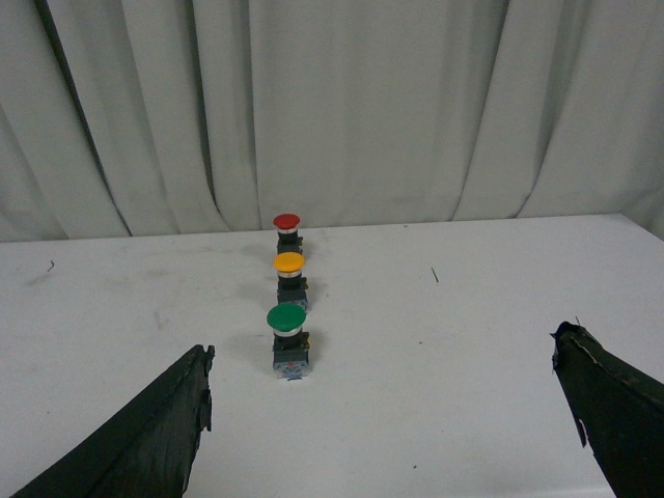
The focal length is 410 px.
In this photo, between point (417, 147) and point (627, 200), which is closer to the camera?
point (417, 147)

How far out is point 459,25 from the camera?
546 mm

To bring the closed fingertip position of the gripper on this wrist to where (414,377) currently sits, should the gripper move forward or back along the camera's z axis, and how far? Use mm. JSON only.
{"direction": "forward", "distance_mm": 335}

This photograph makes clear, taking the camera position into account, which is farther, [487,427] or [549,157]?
[549,157]

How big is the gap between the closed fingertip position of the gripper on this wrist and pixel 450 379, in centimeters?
36.8

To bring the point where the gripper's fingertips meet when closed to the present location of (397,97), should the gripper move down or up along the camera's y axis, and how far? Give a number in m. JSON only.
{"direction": "up", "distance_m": 0.249}

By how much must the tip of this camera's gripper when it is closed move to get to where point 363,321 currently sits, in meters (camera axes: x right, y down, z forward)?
(0.030, 0.061, 0.414)

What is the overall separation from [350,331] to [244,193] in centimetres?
30.8

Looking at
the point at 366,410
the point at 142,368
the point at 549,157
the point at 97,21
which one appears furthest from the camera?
the point at 549,157

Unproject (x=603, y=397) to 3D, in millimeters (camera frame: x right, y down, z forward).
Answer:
(55, 29, 84)

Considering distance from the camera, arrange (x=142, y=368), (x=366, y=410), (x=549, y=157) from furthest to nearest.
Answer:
1. (x=549, y=157)
2. (x=142, y=368)
3. (x=366, y=410)

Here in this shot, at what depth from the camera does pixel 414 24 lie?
0.540 m

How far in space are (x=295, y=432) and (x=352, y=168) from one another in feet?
1.346

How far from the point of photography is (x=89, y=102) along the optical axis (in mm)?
572

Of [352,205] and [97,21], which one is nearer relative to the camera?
[97,21]

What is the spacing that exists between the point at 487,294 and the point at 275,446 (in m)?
0.338

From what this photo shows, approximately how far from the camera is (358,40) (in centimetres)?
55.1

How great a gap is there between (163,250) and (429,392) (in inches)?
18.81

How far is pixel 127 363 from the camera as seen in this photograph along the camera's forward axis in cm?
46.3

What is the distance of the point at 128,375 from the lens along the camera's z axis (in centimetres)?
45.0

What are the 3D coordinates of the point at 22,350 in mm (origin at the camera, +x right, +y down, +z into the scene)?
(-369, 114, 487)

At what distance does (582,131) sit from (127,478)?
74.0 centimetres

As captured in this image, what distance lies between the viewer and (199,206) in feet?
2.234

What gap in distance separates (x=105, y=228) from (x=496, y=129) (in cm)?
65.7

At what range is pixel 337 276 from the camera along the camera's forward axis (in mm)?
597

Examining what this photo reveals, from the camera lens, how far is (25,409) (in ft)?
1.363

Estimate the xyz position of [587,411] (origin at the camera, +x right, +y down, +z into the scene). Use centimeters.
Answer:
(5.5, 3.4, 8.9)
